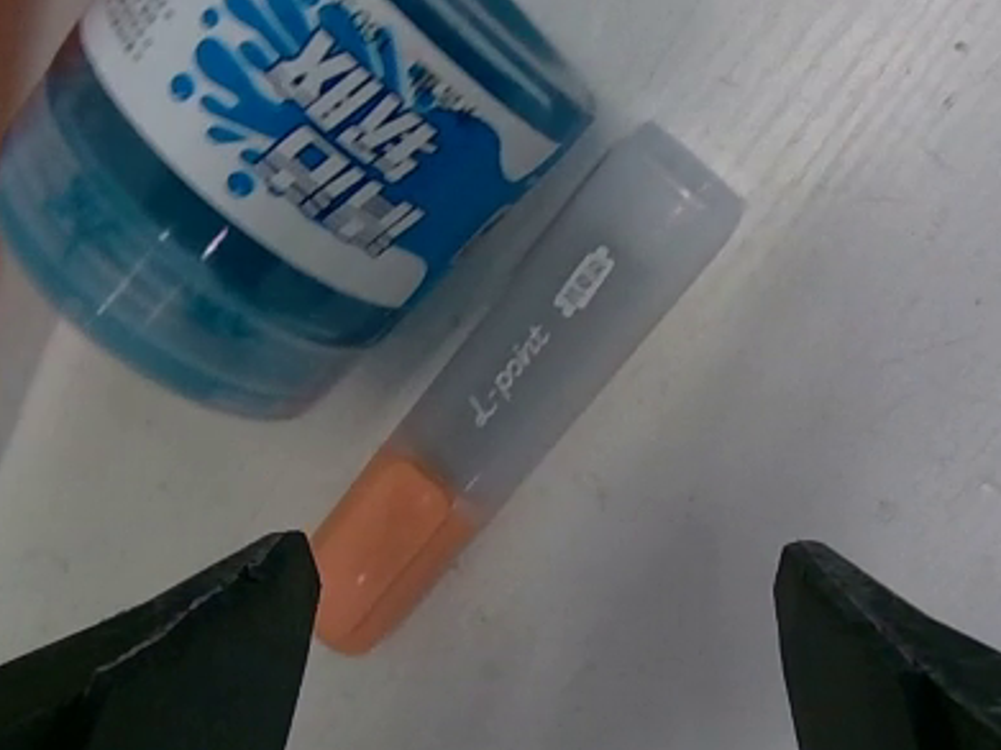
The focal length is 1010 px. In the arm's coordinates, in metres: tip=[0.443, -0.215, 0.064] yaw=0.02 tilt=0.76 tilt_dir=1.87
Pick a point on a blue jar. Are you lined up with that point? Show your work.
Blue jar: at (277, 108)
Spot straight below the gripper: (609, 502)
Error right in the image ≈ -0.028 m
Error up in the image ≈ 0.063 m
Image right, in the arm's axes = (cos(yaw), sin(yaw)) = (cos(0.02), sin(0.02)) = (1.000, 0.020)
Image up, in the arm's axes = (-sin(yaw), cos(yaw)) = (-0.020, 1.000)
Move = error right × image right + error up × image up = -0.028 × (1.000, 0.020) + 0.063 × (-0.020, 1.000) = (-0.029, 0.062) m
Goal = tip + move = (0.443, -0.215) + (-0.029, 0.062) = (0.414, -0.153) m
Length of the move = √((-0.029)² + 0.062²) = 0.068 m
Lined up (within 0.02 m)? 0.068 ≥ 0.02, so no
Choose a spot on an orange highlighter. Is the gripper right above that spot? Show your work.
Orange highlighter: at (520, 377)
Spot straight below the gripper: (609, 502)
Error right in the image ≈ -0.015 m
Error up in the image ≈ 0.024 m
Image right, in the arm's axes = (cos(yaw), sin(yaw)) = (cos(0.02), sin(0.02)) = (1.000, 0.020)
Image up, in the arm's axes = (-sin(yaw), cos(yaw)) = (-0.020, 1.000)
Move = error right × image right + error up × image up = -0.015 × (1.000, 0.020) + 0.024 × (-0.020, 1.000) = (-0.015, 0.024) m
Goal = tip + move = (0.443, -0.215) + (-0.015, 0.024) = (0.428, -0.191) m
Length of the move = √((-0.015)² + 0.024²) = 0.028 m
Lined up (within 0.02 m)? 0.028 ≥ 0.02, so no
